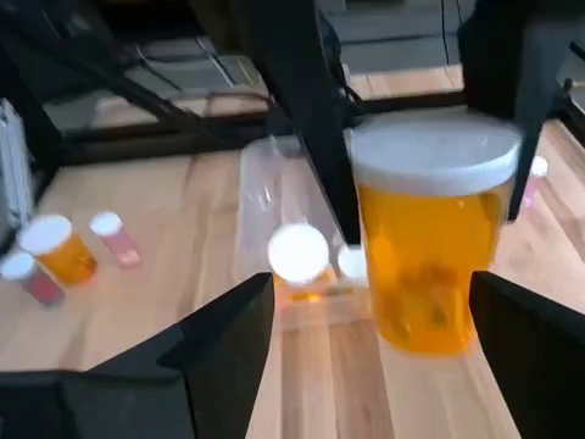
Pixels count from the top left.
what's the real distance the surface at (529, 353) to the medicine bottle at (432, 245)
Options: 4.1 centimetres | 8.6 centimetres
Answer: 4.1 centimetres
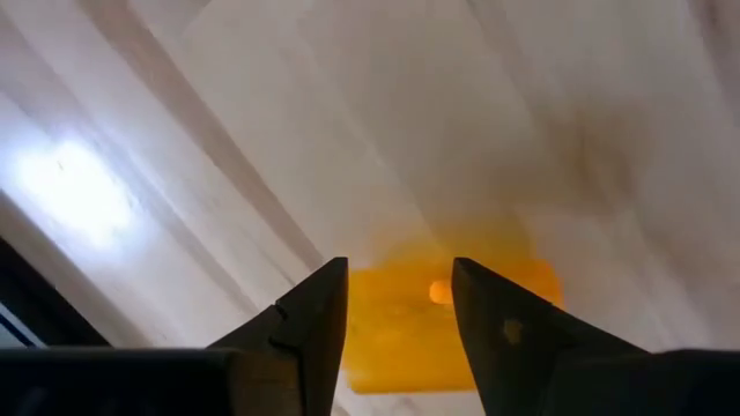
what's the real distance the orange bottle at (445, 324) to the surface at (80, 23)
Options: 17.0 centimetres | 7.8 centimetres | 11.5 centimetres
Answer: 17.0 centimetres
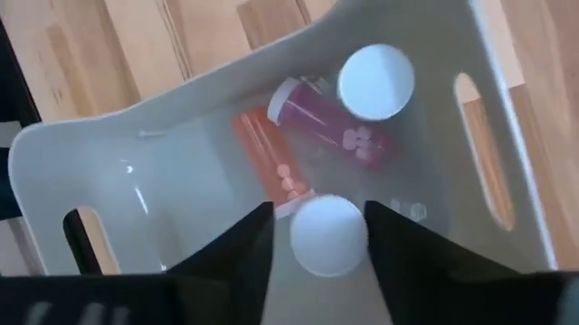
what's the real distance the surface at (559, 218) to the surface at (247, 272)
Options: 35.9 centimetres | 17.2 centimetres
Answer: 17.2 centimetres
